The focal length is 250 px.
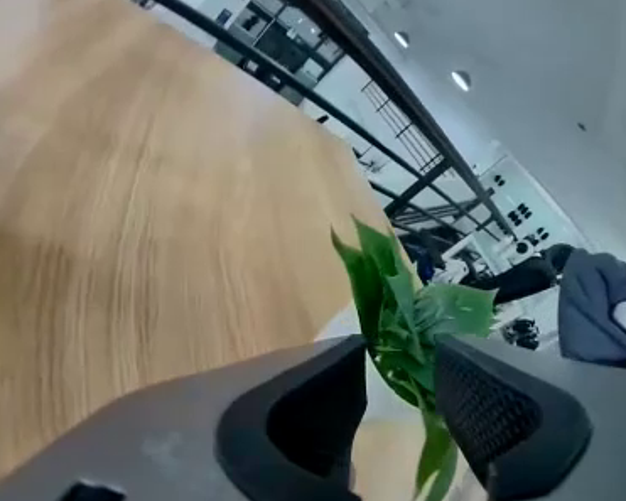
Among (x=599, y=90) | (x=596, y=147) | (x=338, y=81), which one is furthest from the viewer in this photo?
(x=338, y=81)

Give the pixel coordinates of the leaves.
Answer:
[404, 309]

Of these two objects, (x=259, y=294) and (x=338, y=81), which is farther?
(x=338, y=81)

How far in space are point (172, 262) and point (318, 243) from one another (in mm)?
192

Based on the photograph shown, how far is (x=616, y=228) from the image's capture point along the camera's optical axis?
2.51 meters

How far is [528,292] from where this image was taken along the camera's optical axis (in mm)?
837

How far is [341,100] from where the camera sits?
271.93 inches

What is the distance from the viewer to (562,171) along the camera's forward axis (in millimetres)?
3260

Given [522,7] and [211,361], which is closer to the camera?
[211,361]

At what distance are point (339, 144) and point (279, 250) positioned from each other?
492 mm

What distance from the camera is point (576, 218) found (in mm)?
3145

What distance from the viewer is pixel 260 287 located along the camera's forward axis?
0.869 feet

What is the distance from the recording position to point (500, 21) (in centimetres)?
237.8

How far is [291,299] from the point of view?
0.28 metres

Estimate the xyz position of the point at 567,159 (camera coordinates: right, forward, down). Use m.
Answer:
(4.892, 3.138, -1.711)

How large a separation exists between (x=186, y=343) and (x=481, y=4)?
5400mm

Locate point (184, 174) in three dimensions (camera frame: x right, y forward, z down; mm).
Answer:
(-144, 277, -78)

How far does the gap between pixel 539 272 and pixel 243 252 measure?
1062mm
